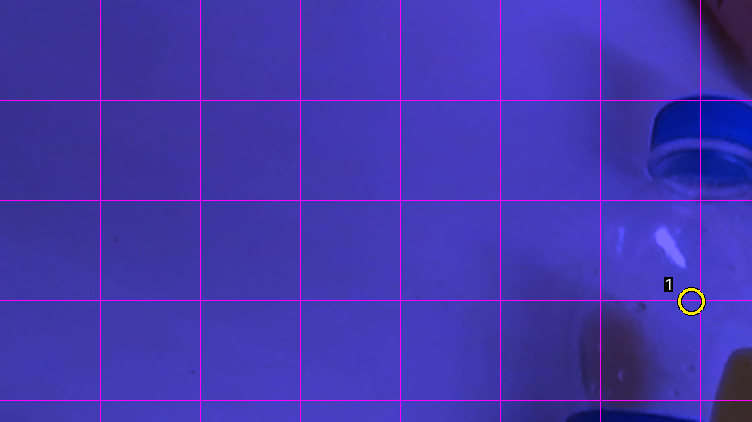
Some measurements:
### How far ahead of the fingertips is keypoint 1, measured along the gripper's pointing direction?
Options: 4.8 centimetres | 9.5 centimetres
9.5 centimetres

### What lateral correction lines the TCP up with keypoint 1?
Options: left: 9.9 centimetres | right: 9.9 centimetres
right: 9.9 centimetres

